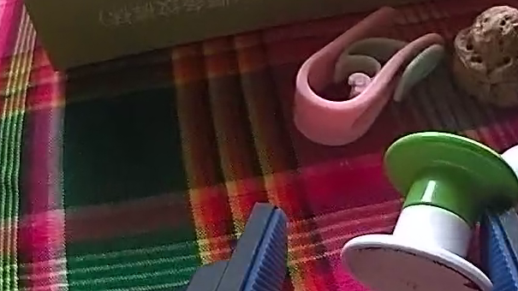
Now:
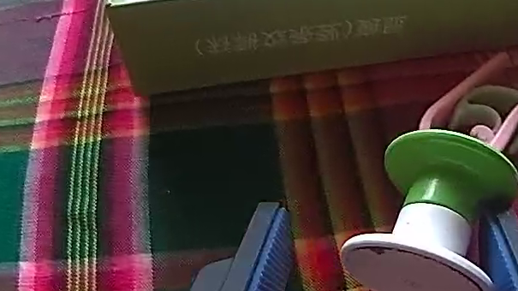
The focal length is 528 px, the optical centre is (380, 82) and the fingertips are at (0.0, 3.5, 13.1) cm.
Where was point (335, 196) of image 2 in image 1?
[228, 149]
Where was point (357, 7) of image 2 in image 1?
out of view
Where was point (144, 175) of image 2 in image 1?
[60, 139]
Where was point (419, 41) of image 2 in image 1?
[311, 3]
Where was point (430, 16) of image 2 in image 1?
out of view
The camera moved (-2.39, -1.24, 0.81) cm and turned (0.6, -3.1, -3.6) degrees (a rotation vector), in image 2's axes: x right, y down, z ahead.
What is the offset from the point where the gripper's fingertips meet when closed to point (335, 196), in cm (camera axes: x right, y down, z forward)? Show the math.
In image 1: (228, 149)
Lens distortion: small
Without the rotation = (228, 149) rotated by (-0.6, 3.1, 3.6) degrees = (254, 145)
Disparity in x = 254 - 335 = -81 px
Pixels from centre = 254 - 380 = -126 px
Depth = (focal length * move right - pixels from centre * move ahead) / disparity = (528 * (-2.39) - (-126) * 0.81) / (-81) = (-1261.92 - (-102.06)) / (-81) = -1159.86 / (-81) = 14.3 cm
Right of the camera = (x - centre x) * depth / focal length = (335 - 380) * 14.3 / 528 = -1.2 cm
Down from the camera = (y - centre y) * depth / focal length = (196 - 82) * 14.3 / 528 = 3.1 cm
From the fingertips = (right, down, depth) - fingertips = (-1.2, 3.1, 14.3) - (0.0, 3.5, 13.1) = (-1.2, -0.4, 1.2) cm
Between the fingers? maybe
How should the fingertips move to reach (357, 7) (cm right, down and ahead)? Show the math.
In image 1: out of view, so can't triangulate
Depth by eye ≈ 14.2 cm
Right of the camera = (x - centre x) * depth / focal length = (357 - 380) * 14.2 / 528 = -0.6 cm
Down from the camera = (y - centre y) * depth / focal length = (7 - 82) * 14.2 / 528 = -2.0 cm
From the fingertips = (right, down, depth) - fingertips = (-0.6, -2.0, 14.2) - (0.0, 3.5, 13.1) = (-0.6, -5.5, 1.1) cm
Between the fingers? no
